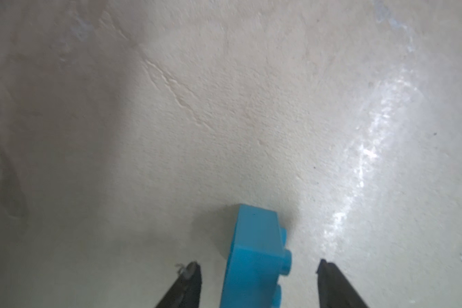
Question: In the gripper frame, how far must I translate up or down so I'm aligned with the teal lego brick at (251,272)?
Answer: Up 0.6 inches

